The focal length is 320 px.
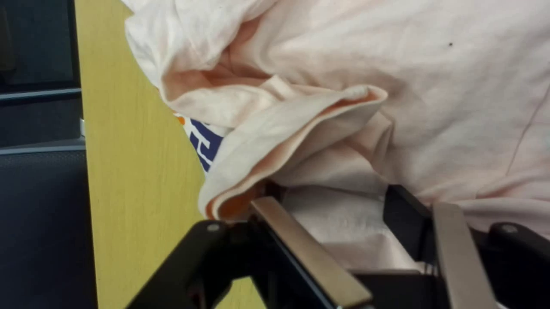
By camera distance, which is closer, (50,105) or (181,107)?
(181,107)

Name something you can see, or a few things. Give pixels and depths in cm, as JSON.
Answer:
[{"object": "peach shirt", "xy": [455, 103], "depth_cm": 14.0}]

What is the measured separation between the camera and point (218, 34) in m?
0.152

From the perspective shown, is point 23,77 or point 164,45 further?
point 23,77

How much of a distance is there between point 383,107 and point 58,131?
2763 millimetres

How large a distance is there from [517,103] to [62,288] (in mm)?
571

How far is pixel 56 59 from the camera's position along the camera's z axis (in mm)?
2040

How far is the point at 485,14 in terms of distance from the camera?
0.419 feet

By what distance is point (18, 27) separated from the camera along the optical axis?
7.161 ft

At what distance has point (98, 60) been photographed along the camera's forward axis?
0.273m

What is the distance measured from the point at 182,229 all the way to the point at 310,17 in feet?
0.687

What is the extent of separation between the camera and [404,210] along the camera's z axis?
146 mm

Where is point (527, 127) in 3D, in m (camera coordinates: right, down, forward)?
(0.107, -0.012, 0.134)

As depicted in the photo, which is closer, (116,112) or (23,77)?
(116,112)

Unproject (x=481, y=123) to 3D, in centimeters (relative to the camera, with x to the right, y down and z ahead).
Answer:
(9.0, -1.5, 13.9)

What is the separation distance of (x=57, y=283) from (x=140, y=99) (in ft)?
1.179

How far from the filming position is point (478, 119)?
13.9cm

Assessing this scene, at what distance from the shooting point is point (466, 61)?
134 millimetres
